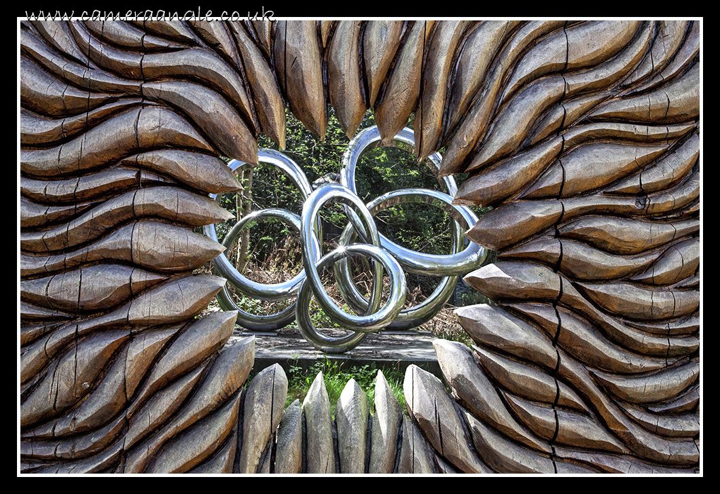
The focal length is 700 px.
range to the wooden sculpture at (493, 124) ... 1.772 metres
